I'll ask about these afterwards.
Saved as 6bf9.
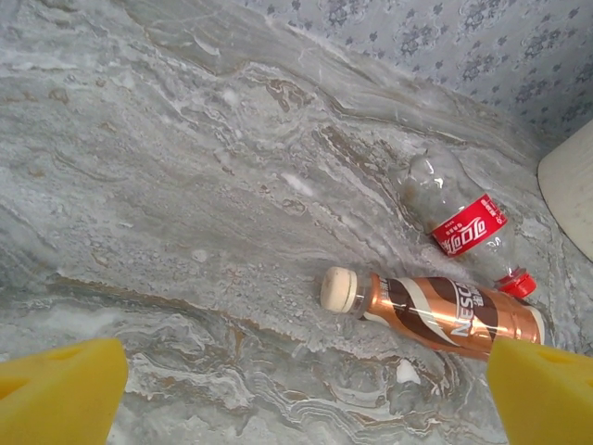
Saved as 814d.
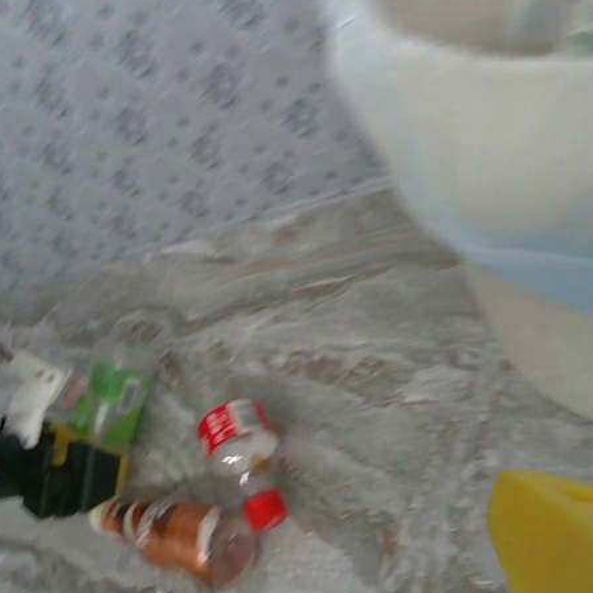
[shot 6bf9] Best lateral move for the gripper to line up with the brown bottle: right.
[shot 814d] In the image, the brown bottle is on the left.
